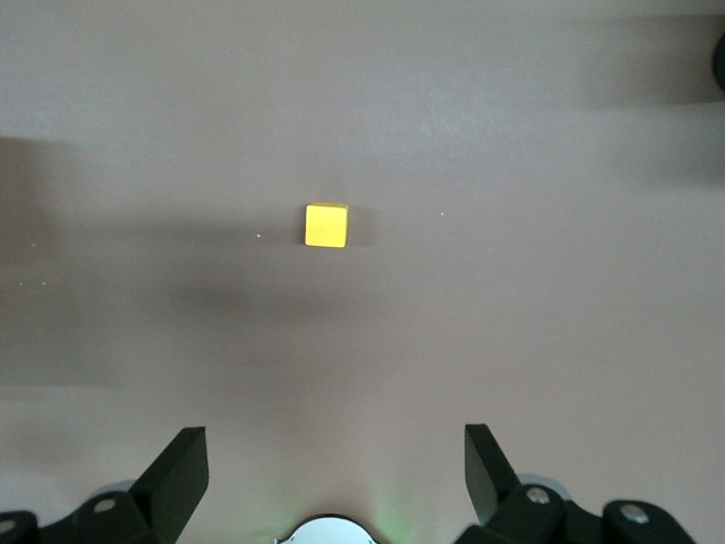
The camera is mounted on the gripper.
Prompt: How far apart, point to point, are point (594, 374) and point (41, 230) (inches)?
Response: 31.6

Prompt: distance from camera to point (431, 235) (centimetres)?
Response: 58.6

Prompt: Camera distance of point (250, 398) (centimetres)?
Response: 65.0

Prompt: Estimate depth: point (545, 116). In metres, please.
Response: 0.546

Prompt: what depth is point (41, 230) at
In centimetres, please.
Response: 59.3

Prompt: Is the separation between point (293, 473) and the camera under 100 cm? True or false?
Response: True

